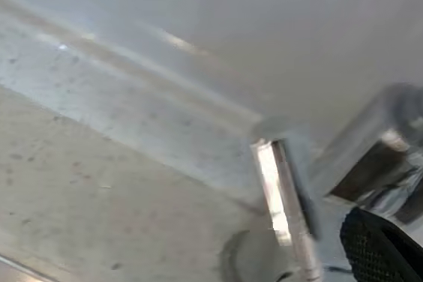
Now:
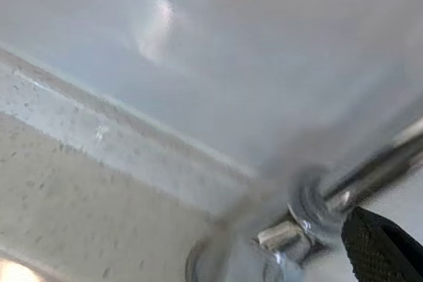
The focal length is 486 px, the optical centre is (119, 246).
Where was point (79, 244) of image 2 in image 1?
[80, 230]
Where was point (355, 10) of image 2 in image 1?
out of view
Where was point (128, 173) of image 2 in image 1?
[142, 148]
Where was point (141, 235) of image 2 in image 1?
[161, 222]
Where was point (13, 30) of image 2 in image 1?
out of view
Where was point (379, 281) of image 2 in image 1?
on the gripper
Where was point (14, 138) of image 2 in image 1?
out of view
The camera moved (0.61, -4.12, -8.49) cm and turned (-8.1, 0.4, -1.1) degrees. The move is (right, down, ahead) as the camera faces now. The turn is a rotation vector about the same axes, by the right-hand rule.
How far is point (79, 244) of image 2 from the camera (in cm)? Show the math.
Match in image 1: (80, 230)
Lens distortion: small
Corrected for the turn = (80, 230) rotated by (8.1, -0.4, 1.1) degrees = (77, 160)
Parallax in y = 160 - 244 = -84 px
Pixels from centre = 160 - 246 = -86 px
Depth = (focal length * move down - pixels from centre * move ahead) / parallax = (486 * (-4.12) - (-86) * (-8.49)) / (-84) = (-2002.32 - 730.14) / (-84) = -2732.46 / (-84) = 32.5 cm
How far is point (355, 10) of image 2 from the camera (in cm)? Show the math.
Match in image 1: out of view, so can't triangulate
Estimated depth ~ 21.7 cm
